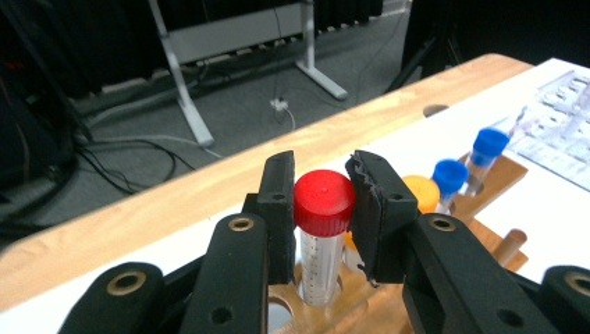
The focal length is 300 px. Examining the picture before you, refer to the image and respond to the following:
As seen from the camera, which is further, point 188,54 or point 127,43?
point 127,43

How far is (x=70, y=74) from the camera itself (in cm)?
161.4

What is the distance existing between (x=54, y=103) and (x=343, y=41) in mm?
1751

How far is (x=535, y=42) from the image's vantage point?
1004mm

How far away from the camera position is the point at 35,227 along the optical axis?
40.95 inches

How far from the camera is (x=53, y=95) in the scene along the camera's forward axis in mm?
1213

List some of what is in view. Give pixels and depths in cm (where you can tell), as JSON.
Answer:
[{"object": "wooden rack", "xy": [362, 306]}, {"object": "red-capped tube", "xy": [322, 230], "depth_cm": 9.5}, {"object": "orange-capped tube", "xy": [420, 192]}]

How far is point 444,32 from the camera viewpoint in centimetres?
133.8

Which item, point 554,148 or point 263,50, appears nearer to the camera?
point 554,148

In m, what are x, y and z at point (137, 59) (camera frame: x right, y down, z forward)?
(-0.929, -0.639, 1.776)

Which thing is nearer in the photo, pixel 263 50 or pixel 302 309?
pixel 302 309

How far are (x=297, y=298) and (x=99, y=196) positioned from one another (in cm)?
128.1

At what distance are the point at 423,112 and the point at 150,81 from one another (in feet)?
6.031

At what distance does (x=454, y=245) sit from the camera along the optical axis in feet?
0.207

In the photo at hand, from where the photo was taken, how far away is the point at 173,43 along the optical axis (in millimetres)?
1414

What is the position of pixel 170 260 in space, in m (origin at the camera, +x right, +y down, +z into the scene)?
(-0.108, 0.082, 0.263)

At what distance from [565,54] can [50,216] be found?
5.990 ft

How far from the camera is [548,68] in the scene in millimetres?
476
